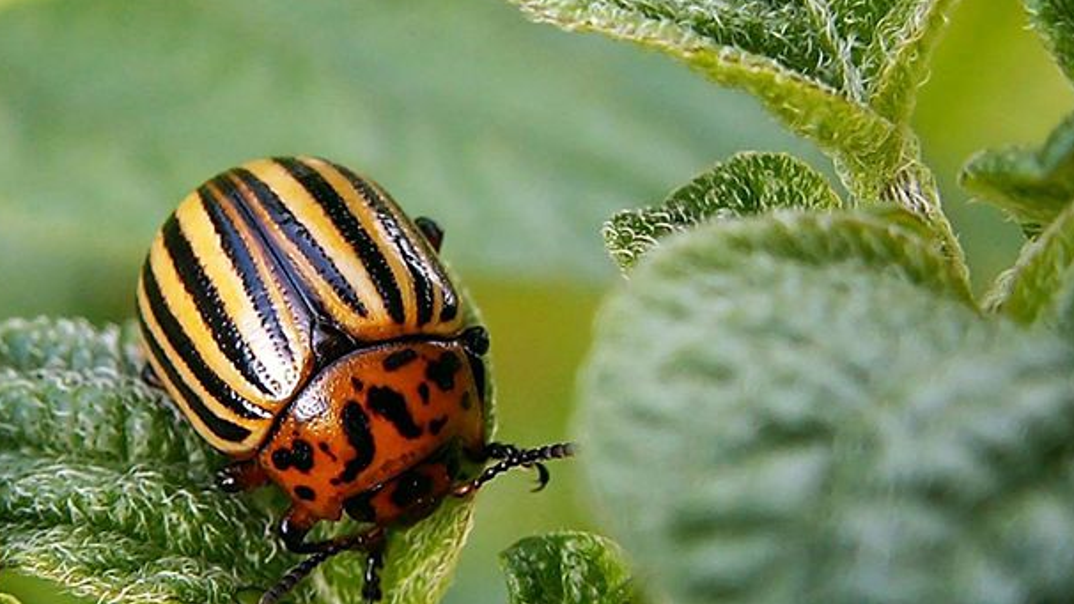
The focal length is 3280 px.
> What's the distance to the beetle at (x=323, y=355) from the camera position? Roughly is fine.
Close to 9 cm.
